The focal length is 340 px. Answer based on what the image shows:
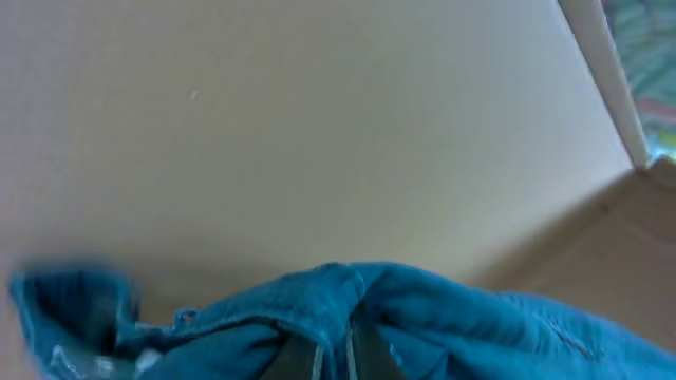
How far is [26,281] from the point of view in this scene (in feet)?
0.920

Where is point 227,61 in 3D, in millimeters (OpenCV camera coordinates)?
(-78, -91, 239)

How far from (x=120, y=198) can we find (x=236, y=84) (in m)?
0.132

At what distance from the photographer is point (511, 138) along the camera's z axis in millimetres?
450

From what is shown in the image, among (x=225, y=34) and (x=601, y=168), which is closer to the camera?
(x=225, y=34)

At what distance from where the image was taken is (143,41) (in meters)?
0.210

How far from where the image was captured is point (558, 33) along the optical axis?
1.214 feet

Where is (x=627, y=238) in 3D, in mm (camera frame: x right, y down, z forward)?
(602, 98, 706)

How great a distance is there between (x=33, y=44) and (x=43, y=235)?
151mm

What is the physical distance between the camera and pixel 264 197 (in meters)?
0.332

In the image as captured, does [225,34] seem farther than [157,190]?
No

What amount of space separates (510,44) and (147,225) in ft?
1.284

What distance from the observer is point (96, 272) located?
0.304 m

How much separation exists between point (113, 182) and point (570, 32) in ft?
1.570

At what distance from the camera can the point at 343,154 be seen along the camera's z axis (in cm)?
34.1

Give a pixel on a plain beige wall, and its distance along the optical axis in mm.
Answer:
(316,126), 307 mm

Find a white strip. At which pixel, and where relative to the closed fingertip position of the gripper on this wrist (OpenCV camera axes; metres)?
[602, 73], offset (0.347, -0.188, 0.350)

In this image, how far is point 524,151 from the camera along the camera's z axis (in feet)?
1.578

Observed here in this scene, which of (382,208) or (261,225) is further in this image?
(382,208)
